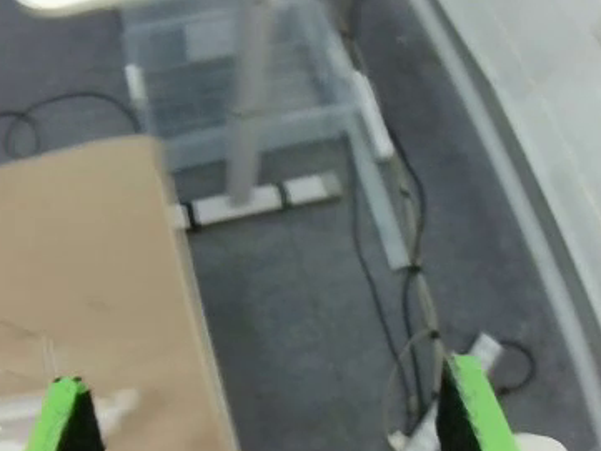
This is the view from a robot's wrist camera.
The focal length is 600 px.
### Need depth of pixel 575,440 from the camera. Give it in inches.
53.7 inches or so.

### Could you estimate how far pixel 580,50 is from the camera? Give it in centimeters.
Approximately 126.3 centimeters.

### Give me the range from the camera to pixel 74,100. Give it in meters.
Roughly 1.521 meters.

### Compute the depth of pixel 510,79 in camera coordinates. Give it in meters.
About 1.570 meters from the camera.

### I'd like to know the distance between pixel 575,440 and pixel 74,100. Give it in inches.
62.0 inches or so.

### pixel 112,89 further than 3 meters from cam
no

